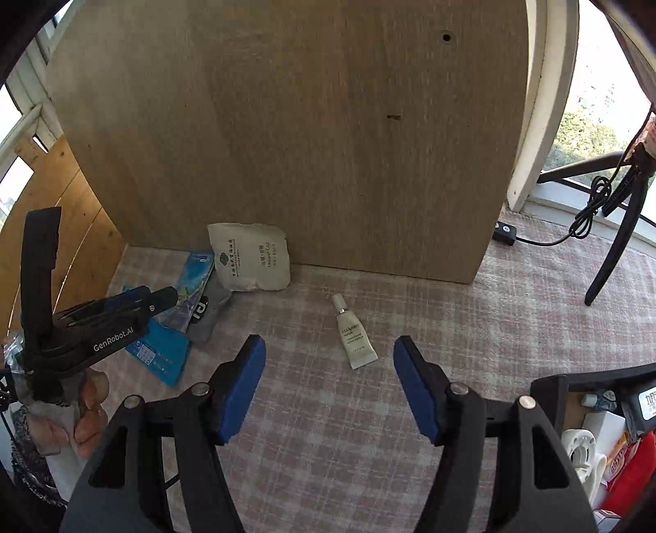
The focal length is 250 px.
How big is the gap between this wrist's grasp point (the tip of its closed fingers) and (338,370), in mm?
98

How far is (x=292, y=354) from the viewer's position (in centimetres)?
22.6

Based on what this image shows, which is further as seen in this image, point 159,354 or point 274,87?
point 159,354

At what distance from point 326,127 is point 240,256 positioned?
15.9 cm

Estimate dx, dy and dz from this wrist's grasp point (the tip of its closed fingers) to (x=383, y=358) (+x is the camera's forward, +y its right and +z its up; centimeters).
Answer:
(8.0, 4.7, -4.1)

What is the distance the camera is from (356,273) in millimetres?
254

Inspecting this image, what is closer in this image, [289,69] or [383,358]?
[289,69]

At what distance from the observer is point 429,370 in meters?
0.082

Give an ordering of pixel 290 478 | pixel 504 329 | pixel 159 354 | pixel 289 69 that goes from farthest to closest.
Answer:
pixel 159 354
pixel 504 329
pixel 290 478
pixel 289 69

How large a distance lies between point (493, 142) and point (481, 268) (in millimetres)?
145

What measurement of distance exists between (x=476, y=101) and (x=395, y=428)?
247 millimetres

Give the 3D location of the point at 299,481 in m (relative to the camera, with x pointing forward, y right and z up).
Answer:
(0.165, -0.026, -0.187)

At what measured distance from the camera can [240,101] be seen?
0.141 m

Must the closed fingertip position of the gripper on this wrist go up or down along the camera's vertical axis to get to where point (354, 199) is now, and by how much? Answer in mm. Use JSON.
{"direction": "up", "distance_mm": 93}

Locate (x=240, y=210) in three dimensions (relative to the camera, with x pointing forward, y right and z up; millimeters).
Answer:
(229, -85, 59)

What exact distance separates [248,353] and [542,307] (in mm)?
276

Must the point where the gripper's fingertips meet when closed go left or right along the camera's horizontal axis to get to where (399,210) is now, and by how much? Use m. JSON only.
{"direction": "right", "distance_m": 0.054}

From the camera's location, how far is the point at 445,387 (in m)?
0.073

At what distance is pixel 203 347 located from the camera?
0.805ft

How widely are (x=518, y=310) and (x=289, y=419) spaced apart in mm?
244

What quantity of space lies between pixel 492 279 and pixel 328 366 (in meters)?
0.187

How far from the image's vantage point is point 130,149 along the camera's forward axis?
0.184m

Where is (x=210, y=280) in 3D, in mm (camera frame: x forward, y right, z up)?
(284, -144, -11)

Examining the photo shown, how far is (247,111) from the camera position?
0.147 meters

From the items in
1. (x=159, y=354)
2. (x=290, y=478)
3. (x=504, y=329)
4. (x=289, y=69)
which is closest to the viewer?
(x=289, y=69)

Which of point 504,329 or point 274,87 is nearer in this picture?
point 274,87

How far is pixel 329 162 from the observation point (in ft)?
0.559
